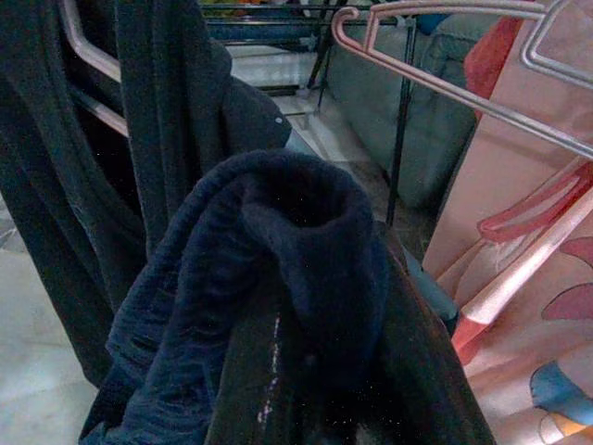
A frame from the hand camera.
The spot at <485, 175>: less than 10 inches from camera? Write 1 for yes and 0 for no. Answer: 0
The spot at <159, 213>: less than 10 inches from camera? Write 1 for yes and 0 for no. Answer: 1
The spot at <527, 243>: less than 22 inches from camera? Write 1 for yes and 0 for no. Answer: 1
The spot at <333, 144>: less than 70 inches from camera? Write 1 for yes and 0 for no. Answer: 1
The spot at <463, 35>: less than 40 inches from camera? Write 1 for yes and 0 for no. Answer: 1
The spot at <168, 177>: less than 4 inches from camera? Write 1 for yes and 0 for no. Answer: 0
